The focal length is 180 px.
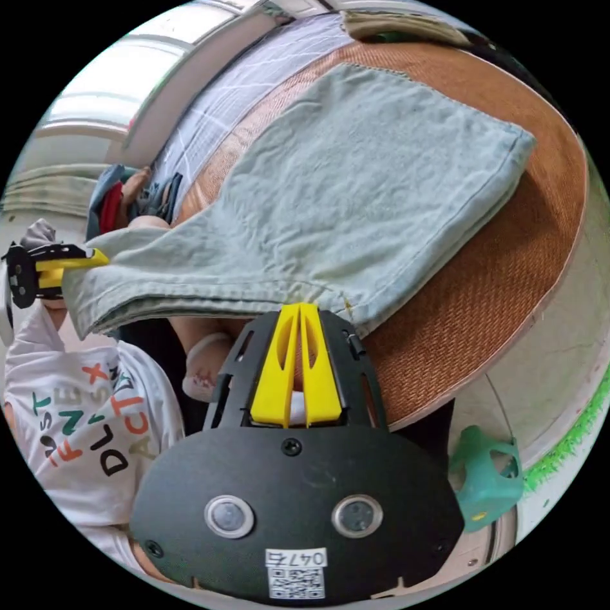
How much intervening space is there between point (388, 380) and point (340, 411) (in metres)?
0.09

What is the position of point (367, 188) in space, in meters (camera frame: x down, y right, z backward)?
(-0.110, 0.058, -0.144)

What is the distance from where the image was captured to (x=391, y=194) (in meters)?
0.13

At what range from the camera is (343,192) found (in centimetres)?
15.7

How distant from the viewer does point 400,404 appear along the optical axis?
12.5 cm

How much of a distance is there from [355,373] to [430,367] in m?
0.09

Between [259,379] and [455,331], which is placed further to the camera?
[455,331]

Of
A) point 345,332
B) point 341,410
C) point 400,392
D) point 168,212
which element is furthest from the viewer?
point 168,212

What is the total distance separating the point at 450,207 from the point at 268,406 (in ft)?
0.60

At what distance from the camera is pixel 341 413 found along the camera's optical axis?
0.06 meters

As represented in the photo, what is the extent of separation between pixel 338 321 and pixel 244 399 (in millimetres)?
65

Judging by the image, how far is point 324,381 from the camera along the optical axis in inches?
2.77

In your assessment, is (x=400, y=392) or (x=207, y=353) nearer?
(x=400, y=392)

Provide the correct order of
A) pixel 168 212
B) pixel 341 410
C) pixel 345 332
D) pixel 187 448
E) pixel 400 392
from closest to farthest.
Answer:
pixel 187 448
pixel 341 410
pixel 345 332
pixel 400 392
pixel 168 212

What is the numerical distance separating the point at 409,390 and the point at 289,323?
4.45 inches

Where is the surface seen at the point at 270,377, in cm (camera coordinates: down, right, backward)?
(3.0, -1.5, -7.1)

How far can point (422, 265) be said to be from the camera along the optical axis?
117mm

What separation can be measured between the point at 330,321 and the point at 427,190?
143 mm

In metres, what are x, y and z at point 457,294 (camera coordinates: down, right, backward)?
(-0.009, 0.117, -0.110)

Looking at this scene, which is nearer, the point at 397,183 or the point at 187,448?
the point at 187,448

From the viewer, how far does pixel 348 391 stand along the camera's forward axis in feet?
0.21

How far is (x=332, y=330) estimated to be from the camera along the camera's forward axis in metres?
0.10

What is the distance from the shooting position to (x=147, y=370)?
0.22 meters
